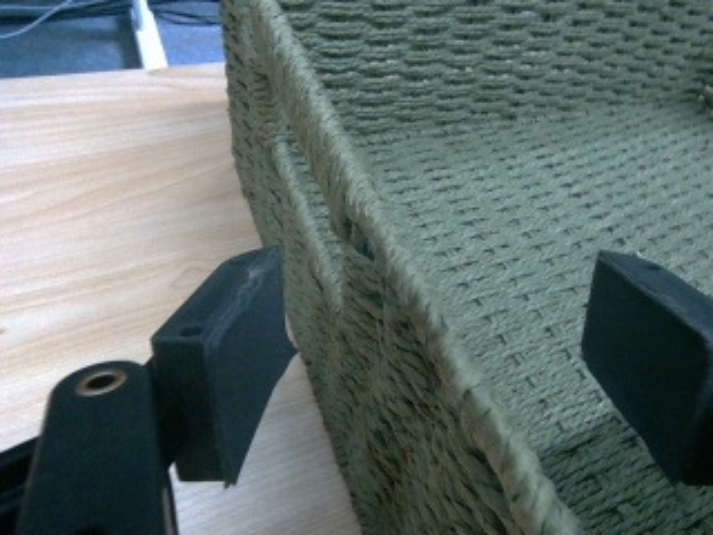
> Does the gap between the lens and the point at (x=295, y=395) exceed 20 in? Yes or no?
No
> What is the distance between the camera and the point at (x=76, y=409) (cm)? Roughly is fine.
It's roughly 6 cm from the lens.
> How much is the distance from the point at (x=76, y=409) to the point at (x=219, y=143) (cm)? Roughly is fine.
Just about 25 cm.
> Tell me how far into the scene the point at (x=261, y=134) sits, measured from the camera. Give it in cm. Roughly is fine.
20 cm from the camera.
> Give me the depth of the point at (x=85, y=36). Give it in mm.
I'd say 1555 mm.
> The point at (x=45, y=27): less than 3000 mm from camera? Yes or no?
Yes
